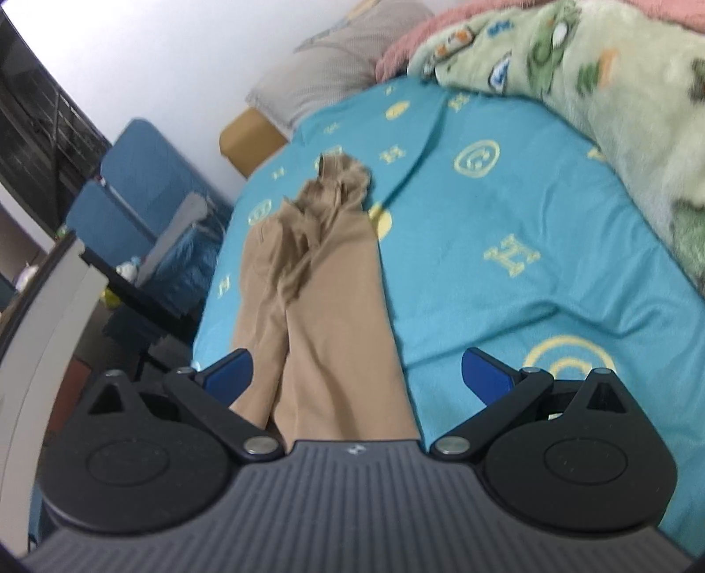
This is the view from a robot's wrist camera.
From this vantage point, how far off is the green patterned blanket at pixel (595, 88), in centimetres?
I'd estimate 21.0 centimetres.
does the camera sit more than 40 centimetres from the grey pillow at pixel (348, 57)
Reply YES or NO.
YES
depth of the blue chair at pixel (146, 199)
(Unit: centimetres)
About 122.4 centimetres.
Need the camera-distance difference: the spot at (199, 234) minus the spot at (332, 387). (Unit: centimetres)
Just about 76.3 centimetres.
